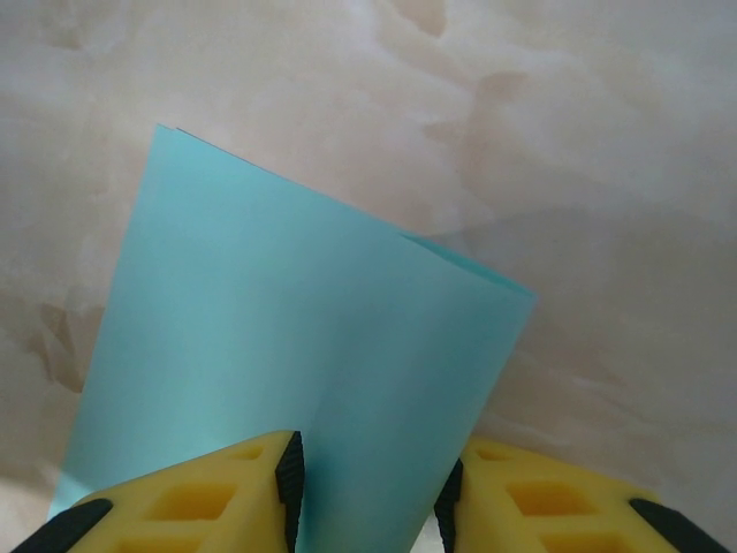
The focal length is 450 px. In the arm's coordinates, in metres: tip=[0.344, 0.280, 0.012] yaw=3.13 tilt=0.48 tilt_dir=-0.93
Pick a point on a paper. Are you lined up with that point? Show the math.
Paper: at (270, 308)
Where the gripper would land: (371, 452)
Offset right in the image ≈ -0.023 m
Offset up in the image ≈ 0.029 m
Image right, in the arm's axes = (cos(yaw), sin(yaw)) = (cos(3.13), sin(3.13)) = (-1.000, 0.012)
Image up, in the arm's axes = (-sin(yaw), cos(yaw)) = (-0.012, -1.000)
Move = offset right × image right + offset up × image up = -0.023 × (-1.000, 0.012) + 0.029 × (-0.012, -1.000) = (0.023, -0.029) m
Goal = tip + move = (0.344, 0.280) + (0.023, -0.029) = (0.367, 0.251) m
Length of the move = √(0.023² + (-0.029)²) = 0.037 m
Lined up (within 0.02 m)? 0.037 ≥ 0.02, so no
